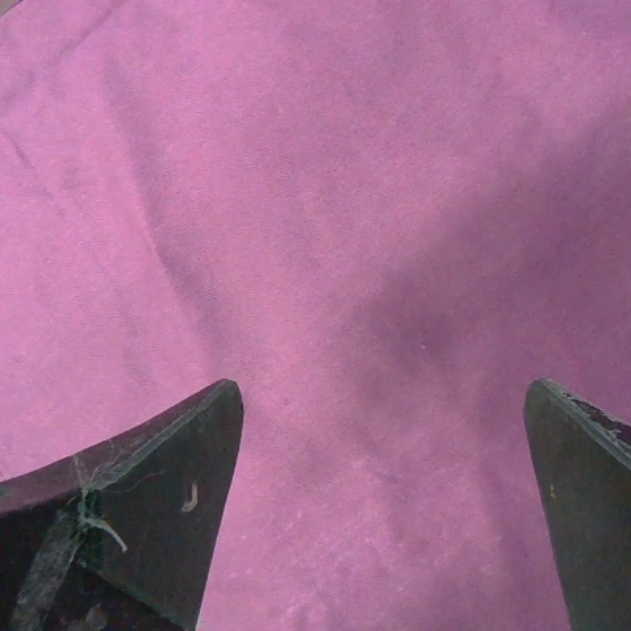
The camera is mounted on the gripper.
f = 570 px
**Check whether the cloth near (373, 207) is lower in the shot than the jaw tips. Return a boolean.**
false

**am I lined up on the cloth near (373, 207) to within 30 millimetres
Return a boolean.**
true

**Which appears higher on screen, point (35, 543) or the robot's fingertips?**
the robot's fingertips

